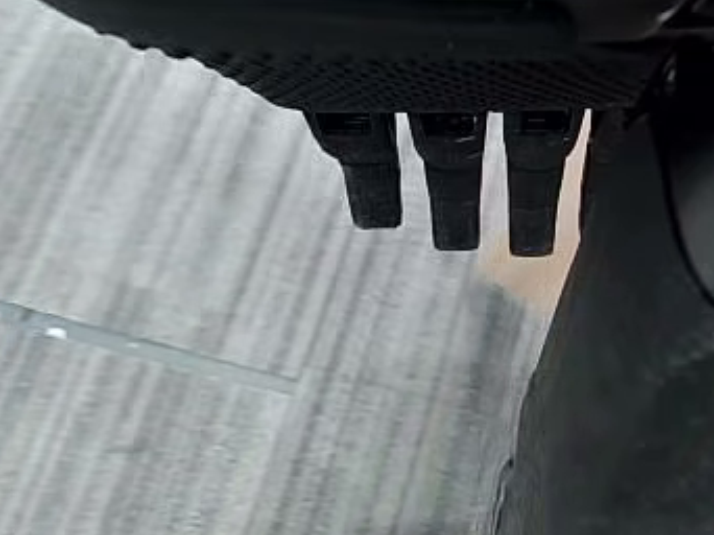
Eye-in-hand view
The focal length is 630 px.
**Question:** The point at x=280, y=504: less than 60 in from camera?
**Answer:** yes

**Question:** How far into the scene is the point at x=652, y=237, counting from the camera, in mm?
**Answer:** 58 mm

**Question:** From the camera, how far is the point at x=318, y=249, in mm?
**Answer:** 621 mm

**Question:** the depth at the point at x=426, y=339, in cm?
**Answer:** 59.9 cm

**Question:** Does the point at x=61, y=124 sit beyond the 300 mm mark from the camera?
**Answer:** yes

